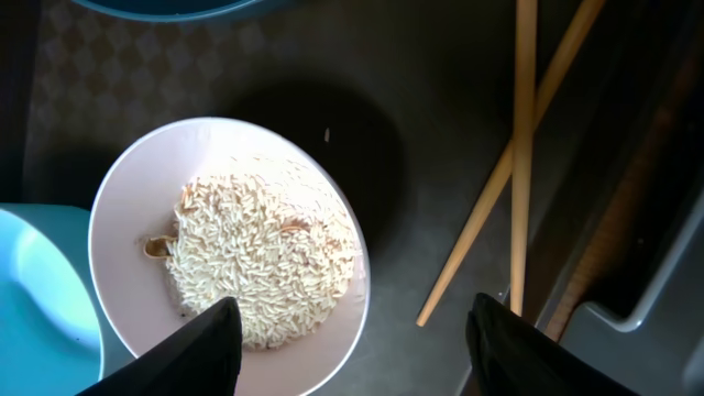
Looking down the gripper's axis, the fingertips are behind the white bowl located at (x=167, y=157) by 0.070 meters.
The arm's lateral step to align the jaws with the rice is 0.042 meters left.
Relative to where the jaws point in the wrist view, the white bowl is 0.024 meters up.
